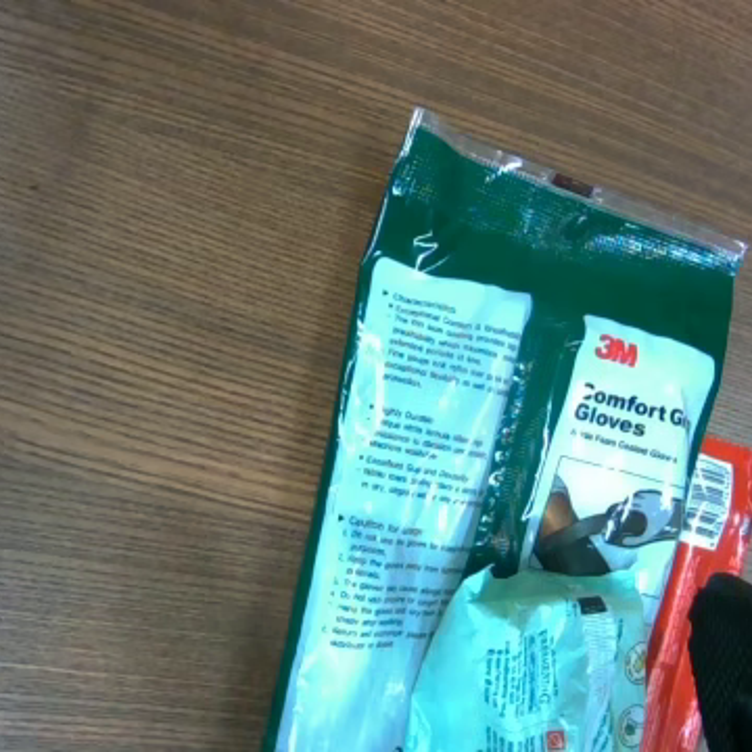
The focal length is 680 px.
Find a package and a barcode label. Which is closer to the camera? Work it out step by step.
Package: pixel (544, 303), depth ≈ 21.3 cm
Barcode label: pixel (711, 479), depth ≈ 23.8 cm
Compare the depths: 21.3 < 23.8
Answer: package
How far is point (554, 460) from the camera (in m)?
0.216
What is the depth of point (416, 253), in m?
0.205
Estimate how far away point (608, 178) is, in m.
0.235
